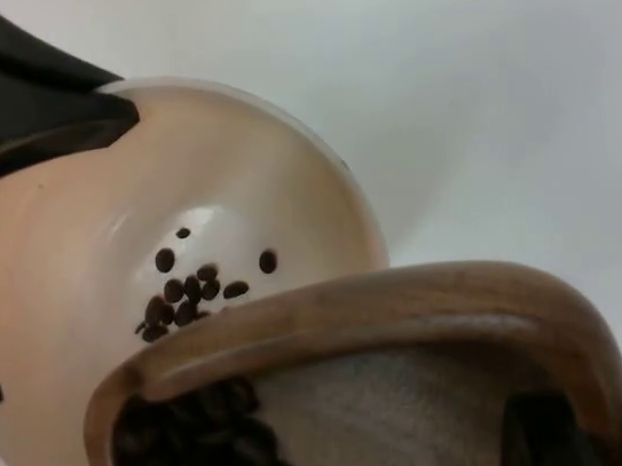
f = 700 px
1. I want to know how far pixel <563, 463> is from the camera. Answer in a sentence.
The depth is 9.1 centimeters.
2. Pixel <482, 72> is how far from pixel <57, 45>? Tell me briefly.
Looks like 22.9 centimeters.
3. Tell me the distance from the viewpoint to pixel <525, 72>. Tell me briefly.
About 35.7 centimeters.
4. depth of pixel <516, 210>
Tell me briefly.
Close to 35.5 centimeters.
5. Is pixel <57, 45> less than 30 centimeters out from the lens?
no
6. Give me the range from the camera to pixel <482, 72>. Answer in a sentence.
It's about 36.0 centimeters away.
7. How far away does pixel <365, 34> sit from the point where this was shot? Answer in a sentence.
The depth is 36.9 centimeters.
8. So how far is pixel <301, 25> from pixel <516, 210>? Answer in a sentence.
They're about 14.8 centimeters apart.
